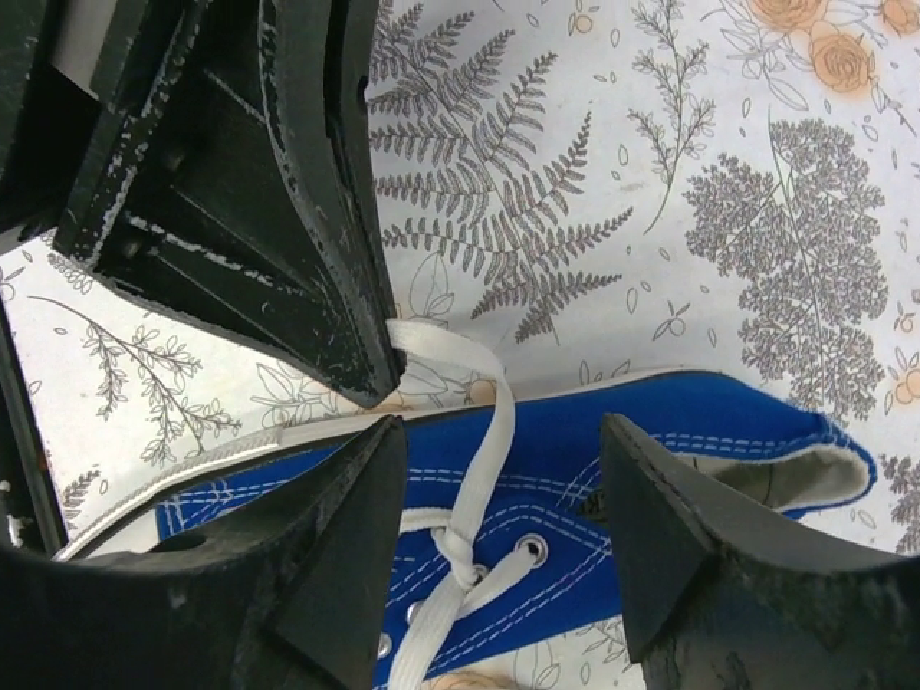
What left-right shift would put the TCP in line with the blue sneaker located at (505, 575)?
Approximately 0.1 cm right.
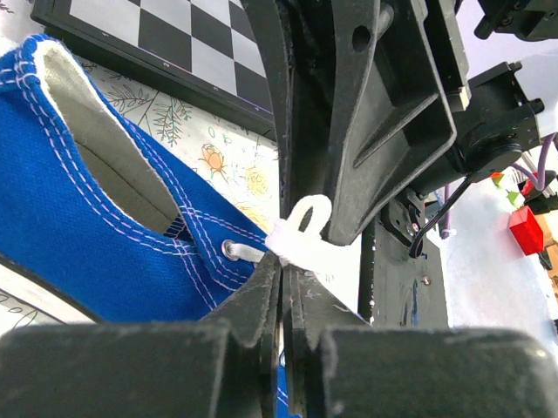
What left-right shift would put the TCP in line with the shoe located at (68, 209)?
Approximately 7.0 cm left.
